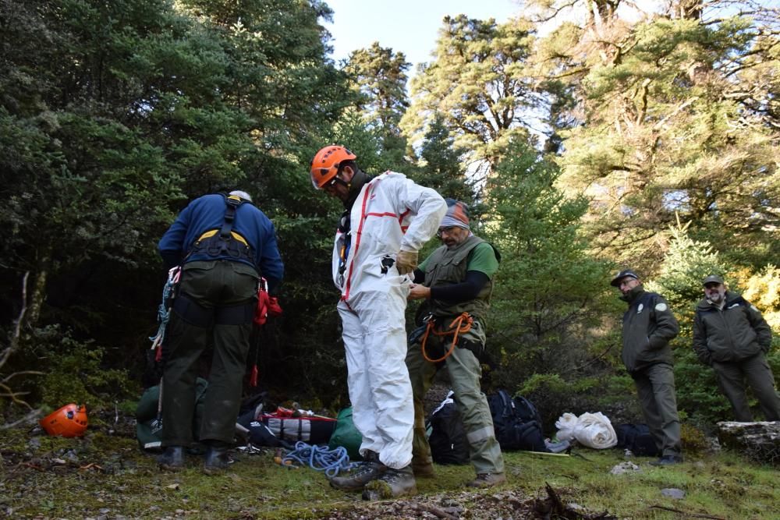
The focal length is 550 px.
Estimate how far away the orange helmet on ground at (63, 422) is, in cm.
410.9
